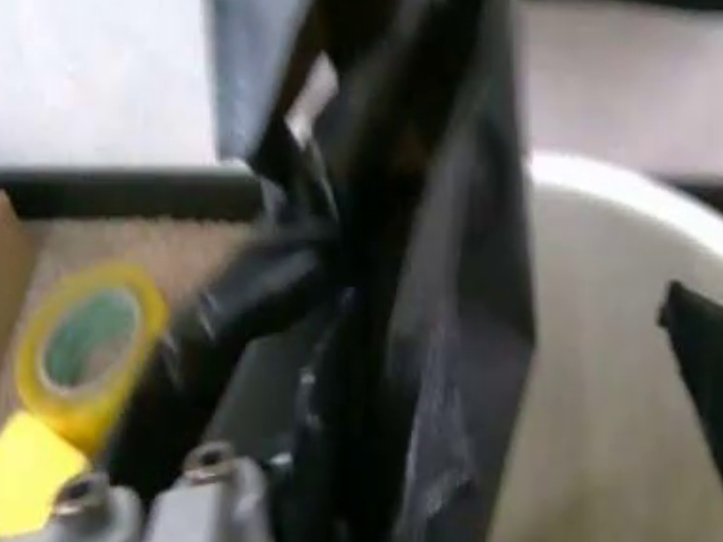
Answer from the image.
**Question:** What's the length of the vector from point (616, 138) to point (14, 412)?
A. 33.4 cm
B. 55.1 cm
C. 90.9 cm
**Answer:** B

**Question:** In terms of distance from the camera, by what margin does point (648, 25) exceed point (693, 237)?
A. 20.4 cm
B. 7.7 cm
C. 12.5 cm
**Answer:** A

**Question:** Identify whichever of point (14, 412) and point (616, 138) lies farther from the camera.
A. point (14, 412)
B. point (616, 138)
**Answer:** A

**Question:** Which is closer to where the photo was taken from, point (718, 10) or point (548, 133)?
A. point (718, 10)
B. point (548, 133)
**Answer:** A

